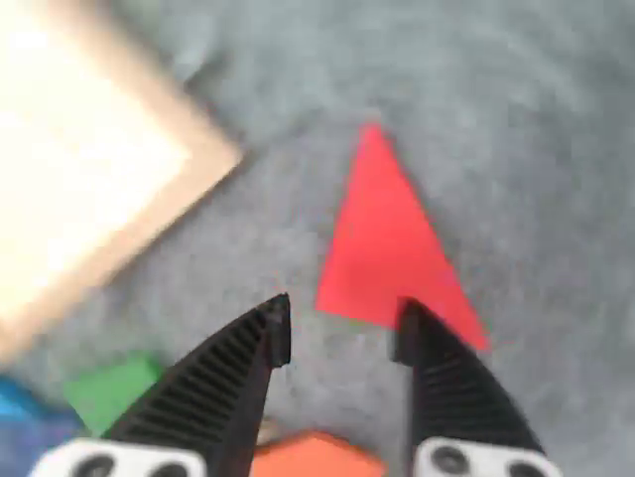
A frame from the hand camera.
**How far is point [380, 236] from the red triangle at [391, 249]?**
About 0.7 cm apart.

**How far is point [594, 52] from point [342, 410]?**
About 16.2 cm apart.

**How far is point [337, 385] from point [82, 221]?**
About 11.6 cm apart.

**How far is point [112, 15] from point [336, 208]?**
About 8.9 cm apart.

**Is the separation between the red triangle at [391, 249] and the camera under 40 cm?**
yes

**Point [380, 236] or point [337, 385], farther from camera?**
Looks like point [337, 385].

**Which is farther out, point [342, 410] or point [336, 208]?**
Point [342, 410] is deeper.

